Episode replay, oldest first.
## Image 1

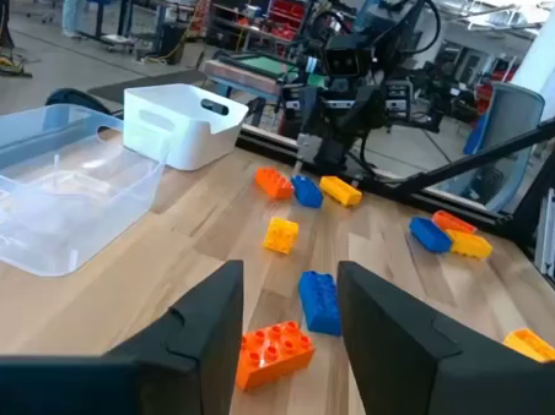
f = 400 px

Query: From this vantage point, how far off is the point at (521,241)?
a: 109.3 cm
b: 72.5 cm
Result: b
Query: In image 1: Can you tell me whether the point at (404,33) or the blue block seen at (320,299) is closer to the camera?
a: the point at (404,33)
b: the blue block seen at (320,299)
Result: b
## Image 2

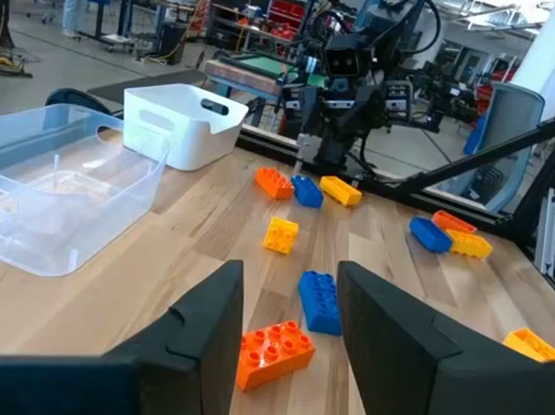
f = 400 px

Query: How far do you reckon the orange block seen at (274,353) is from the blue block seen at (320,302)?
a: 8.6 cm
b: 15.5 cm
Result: a
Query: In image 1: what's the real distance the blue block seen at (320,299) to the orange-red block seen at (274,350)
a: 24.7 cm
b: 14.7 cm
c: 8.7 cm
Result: c
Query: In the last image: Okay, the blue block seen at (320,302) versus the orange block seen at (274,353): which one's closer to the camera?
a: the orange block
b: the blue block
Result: a
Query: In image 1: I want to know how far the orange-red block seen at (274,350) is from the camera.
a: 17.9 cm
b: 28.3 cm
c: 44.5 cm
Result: b
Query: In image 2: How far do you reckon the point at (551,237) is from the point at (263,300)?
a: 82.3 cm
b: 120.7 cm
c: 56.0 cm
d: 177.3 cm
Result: c
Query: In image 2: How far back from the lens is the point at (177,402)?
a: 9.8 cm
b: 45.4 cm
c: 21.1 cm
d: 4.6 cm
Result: d
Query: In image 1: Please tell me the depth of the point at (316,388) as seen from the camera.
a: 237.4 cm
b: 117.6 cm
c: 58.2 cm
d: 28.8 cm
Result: d
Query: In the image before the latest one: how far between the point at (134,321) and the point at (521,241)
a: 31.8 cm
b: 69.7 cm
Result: b
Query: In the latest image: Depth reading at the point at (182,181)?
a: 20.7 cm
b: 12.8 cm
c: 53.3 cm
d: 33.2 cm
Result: c
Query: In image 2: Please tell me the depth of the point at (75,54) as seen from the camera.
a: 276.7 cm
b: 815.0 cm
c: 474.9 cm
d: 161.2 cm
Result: c
